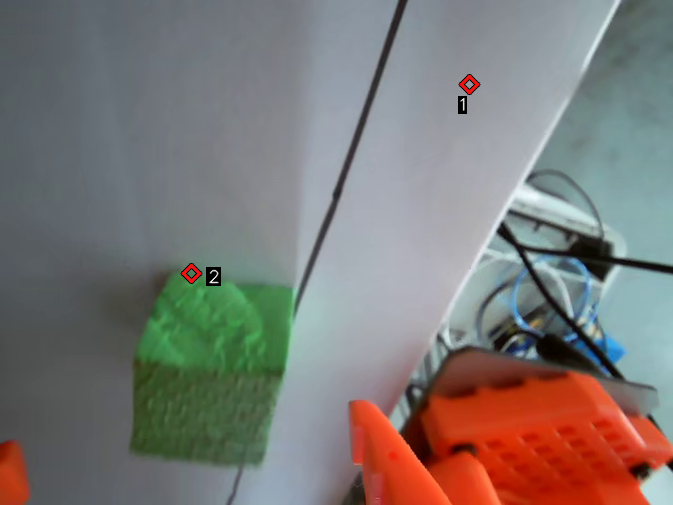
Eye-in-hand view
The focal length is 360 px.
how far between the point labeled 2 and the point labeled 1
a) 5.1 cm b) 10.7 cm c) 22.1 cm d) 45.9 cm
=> b)
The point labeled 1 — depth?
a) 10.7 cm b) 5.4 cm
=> a)
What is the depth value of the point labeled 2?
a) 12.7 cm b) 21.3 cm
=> a)
